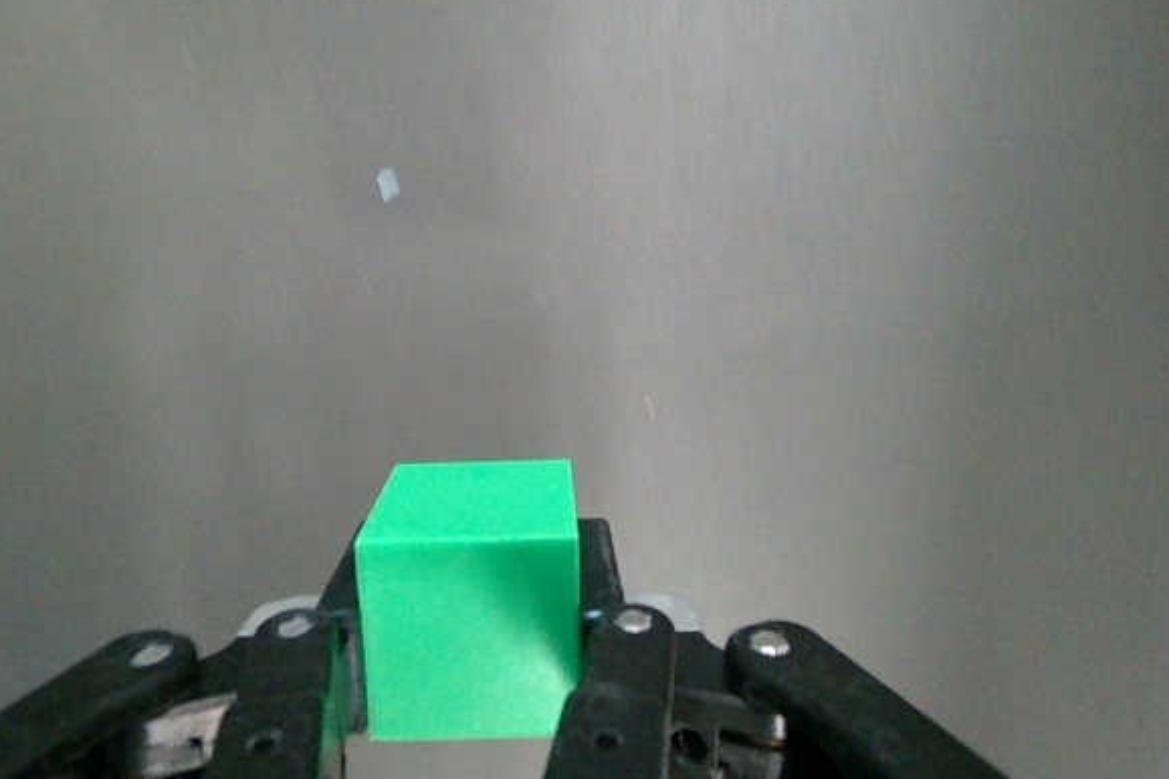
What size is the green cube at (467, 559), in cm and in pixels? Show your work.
Physical span ≈ 4.6 cm
Endpoints: (464, 462), (473, 736)
Span in the image = √((473 − 464)² + (736 − 462)²) = 274 px
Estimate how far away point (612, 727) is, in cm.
8.8
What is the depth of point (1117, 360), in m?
0.259
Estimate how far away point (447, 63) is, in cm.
24.6
